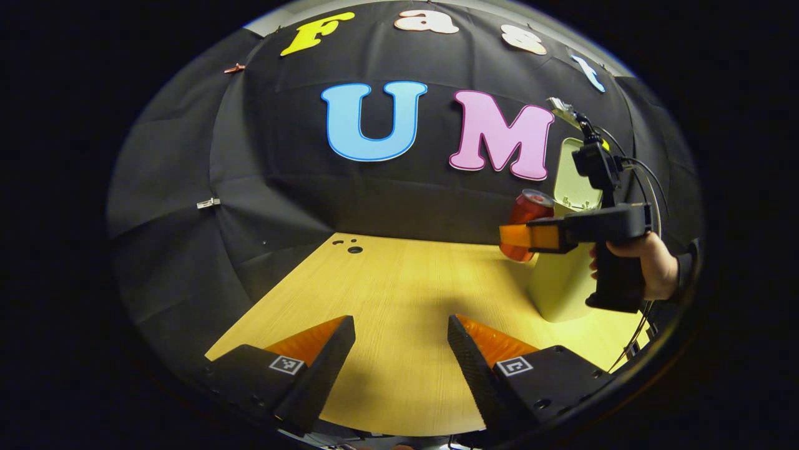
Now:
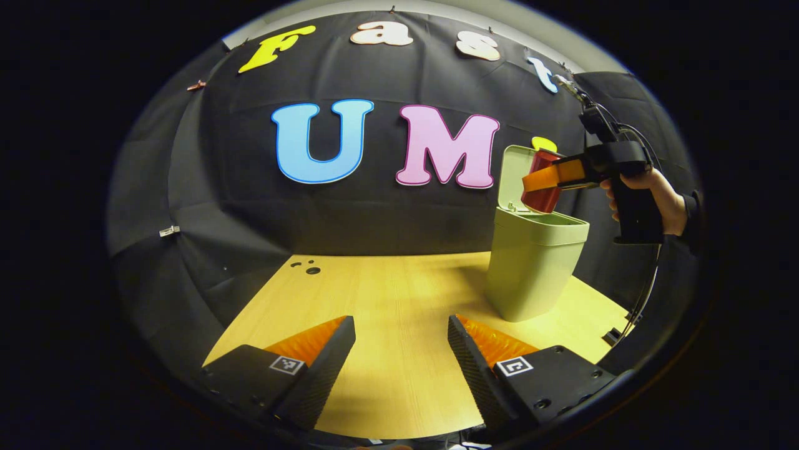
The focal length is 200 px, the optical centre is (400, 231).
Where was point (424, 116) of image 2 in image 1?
[478, 102]
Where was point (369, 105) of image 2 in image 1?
[423, 87]
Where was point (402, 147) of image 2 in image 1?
[457, 131]
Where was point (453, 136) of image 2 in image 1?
[508, 124]
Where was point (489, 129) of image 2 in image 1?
[544, 120]
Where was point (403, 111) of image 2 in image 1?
[458, 95]
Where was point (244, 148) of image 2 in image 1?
[291, 125]
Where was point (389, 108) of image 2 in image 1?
[443, 92]
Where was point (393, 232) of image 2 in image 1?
[442, 217]
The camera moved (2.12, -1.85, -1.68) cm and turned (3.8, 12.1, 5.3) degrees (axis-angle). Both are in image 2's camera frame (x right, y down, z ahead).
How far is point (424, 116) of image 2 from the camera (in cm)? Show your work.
Match in image 1: (478, 102)
Lens distortion: too large to triangulate
Estimated depth ~ 55.4 cm
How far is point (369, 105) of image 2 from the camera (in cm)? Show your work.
Match in image 1: (423, 87)
Lens distortion: too large to triangulate
Estimated depth ~ 51.5 cm
